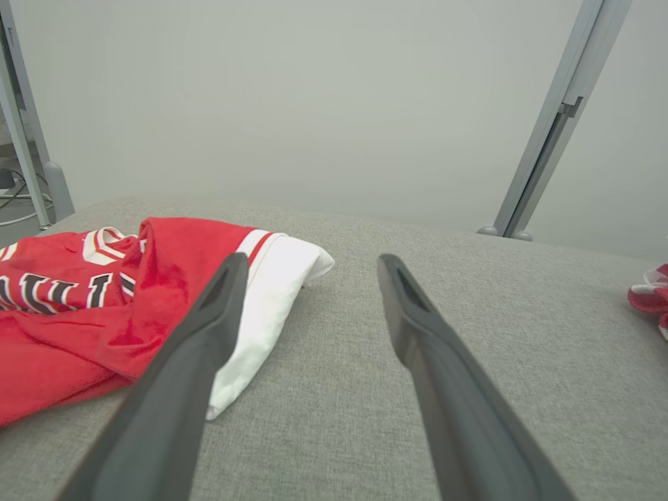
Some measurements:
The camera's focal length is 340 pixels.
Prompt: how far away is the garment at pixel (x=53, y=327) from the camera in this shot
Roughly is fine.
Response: The garment at pixel (x=53, y=327) has a depth from the camera of 18 centimeters.

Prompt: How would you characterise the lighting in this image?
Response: Bright and even

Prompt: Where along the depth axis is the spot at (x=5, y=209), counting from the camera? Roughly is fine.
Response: Looking through the camera, the spot at (x=5, y=209) is about 101 centimeters away.

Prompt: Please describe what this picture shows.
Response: The picture shows two gripper fingers above a grey surface, with red and white fabric lying on the left, a small red item at the right edge, and pale panels behind.

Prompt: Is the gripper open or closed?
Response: Open

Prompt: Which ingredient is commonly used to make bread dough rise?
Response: Yeast

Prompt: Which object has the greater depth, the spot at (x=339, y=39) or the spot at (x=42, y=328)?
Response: Of the spot at (x=339, y=39) and the spot at (x=42, y=328), the one farther from the camera is the spot at (x=339, y=39).

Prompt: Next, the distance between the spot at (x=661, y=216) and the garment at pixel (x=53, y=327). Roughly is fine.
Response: The direct distance between the spot at (x=661, y=216) and the garment at pixel (x=53, y=327) works out to 92 centimeters.

